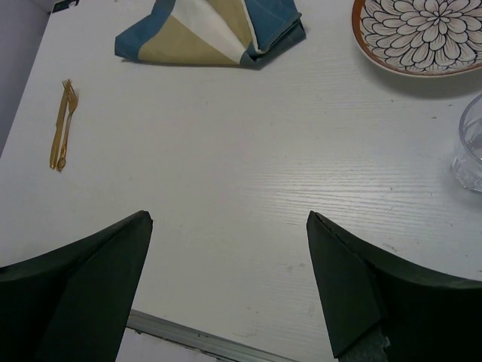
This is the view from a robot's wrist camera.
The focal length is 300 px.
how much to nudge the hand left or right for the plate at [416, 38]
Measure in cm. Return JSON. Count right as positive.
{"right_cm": 22.8}

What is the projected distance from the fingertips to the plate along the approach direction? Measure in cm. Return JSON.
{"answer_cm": 30.1}

